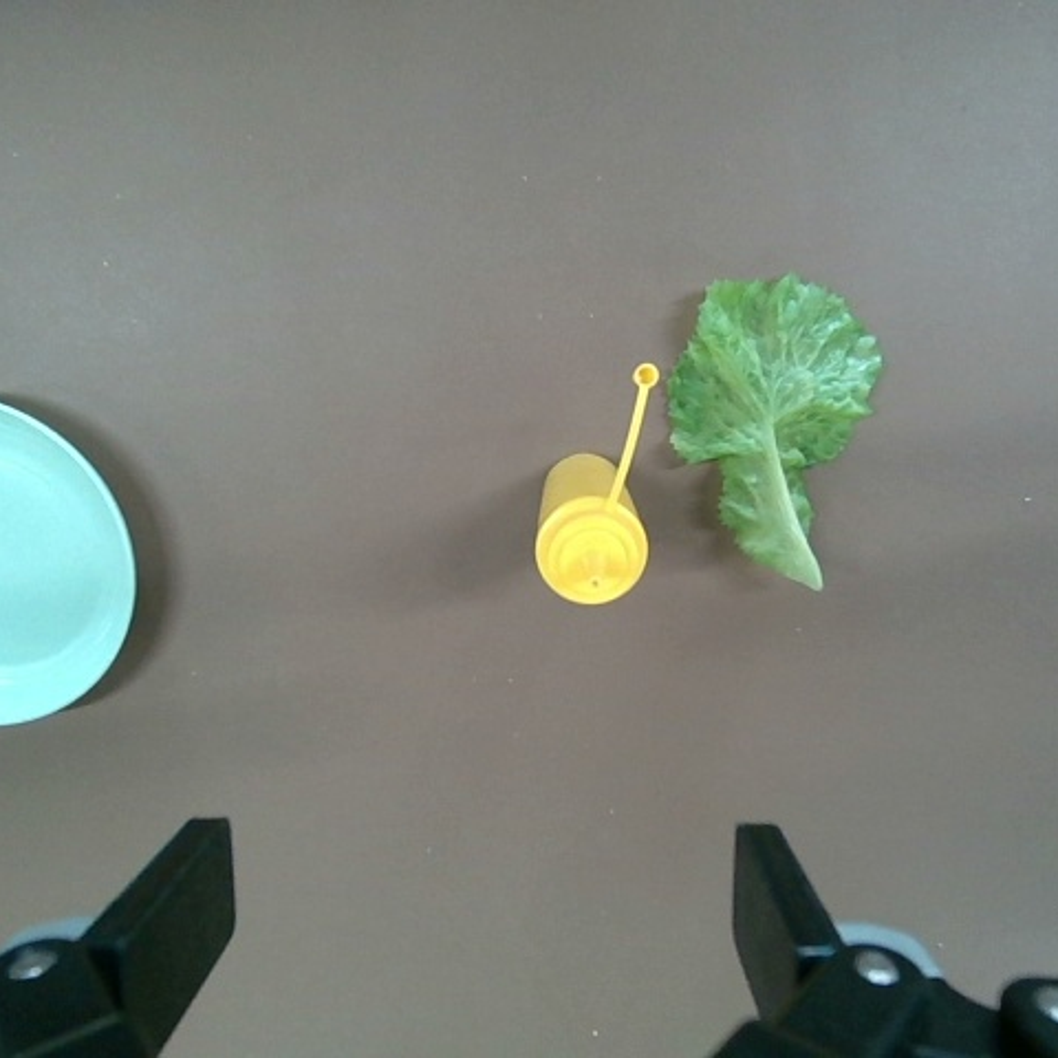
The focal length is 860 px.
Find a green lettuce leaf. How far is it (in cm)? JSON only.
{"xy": [774, 375], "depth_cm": 46.5}
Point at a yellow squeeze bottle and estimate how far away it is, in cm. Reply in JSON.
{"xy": [594, 549], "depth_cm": 35.0}
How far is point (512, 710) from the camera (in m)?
0.528
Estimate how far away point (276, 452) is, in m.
0.494
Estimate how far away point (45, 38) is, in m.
0.447
